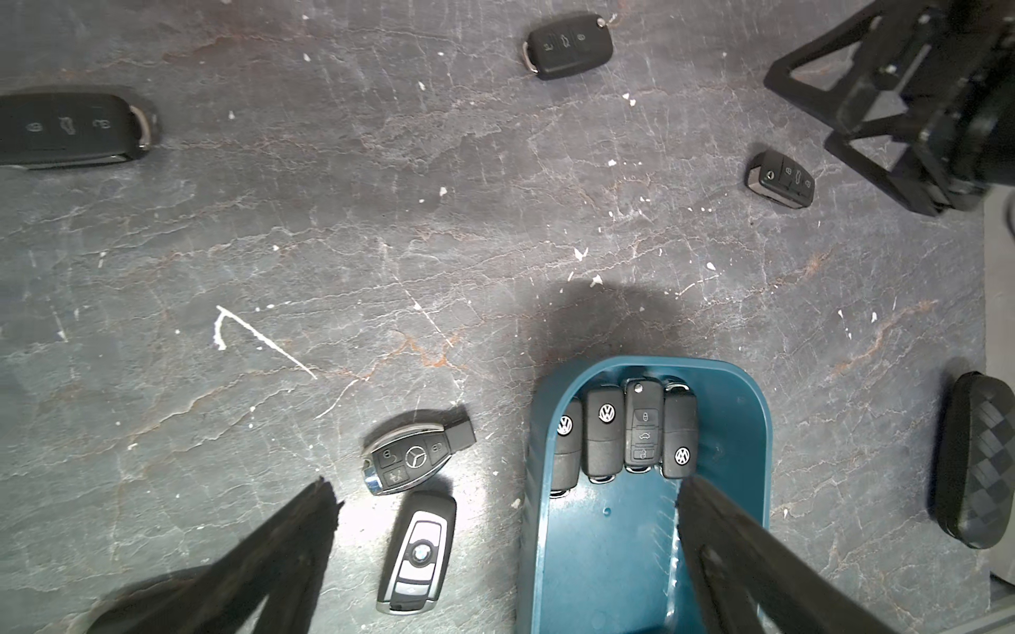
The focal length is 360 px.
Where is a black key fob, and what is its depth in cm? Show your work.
Location: (565, 47)
Endpoints: (524, 61), (609, 33)
Size in the image = √((609 − 524)² + (61 − 33)²) = 89 px
Actual size ≈ 6.8 cm
Distance = focal length × actual size / size in the image = 360 × 6.8 / 89 = 27.5 cm
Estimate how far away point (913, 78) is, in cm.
17.7
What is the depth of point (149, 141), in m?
0.202
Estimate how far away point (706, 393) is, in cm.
27.6
